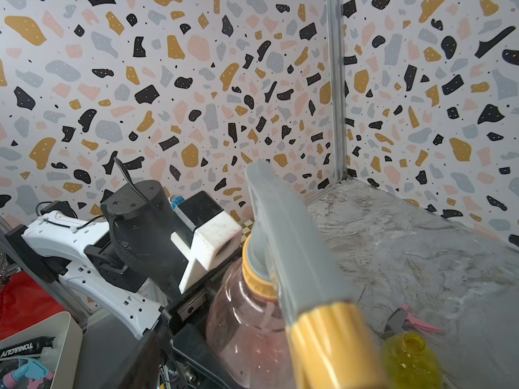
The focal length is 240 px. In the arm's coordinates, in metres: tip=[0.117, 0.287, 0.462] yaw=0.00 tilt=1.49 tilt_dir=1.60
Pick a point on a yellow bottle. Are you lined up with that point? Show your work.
Yellow bottle: at (409, 361)
Going straight down, the gripper lands: below the image
Gap right in the image ≈ 0.165 m
Gap up in the image ≈ 0.142 m
Image right, in the arm's axes = (cos(yaw), sin(yaw)) = (cos(0.00), sin(0.00)) = (1.000, 0.000)
Image up, in the arm's axes = (-sin(yaw), cos(yaw)) = (0.000, 1.000)
Move = gap right × image right + gap up × image up = 0.165 × (1.000, 0.000) + 0.142 × (0.000, 1.000) = (0.165, 0.142) m
Goal = tip + move = (0.117, 0.287) + (0.165, 0.142) = (0.282, 0.429) m
Distance to move = √(0.165² + 0.142²) = 0.218 m
Lined up (within 0.02 m)? 0.218 ≥ 0.02, so no
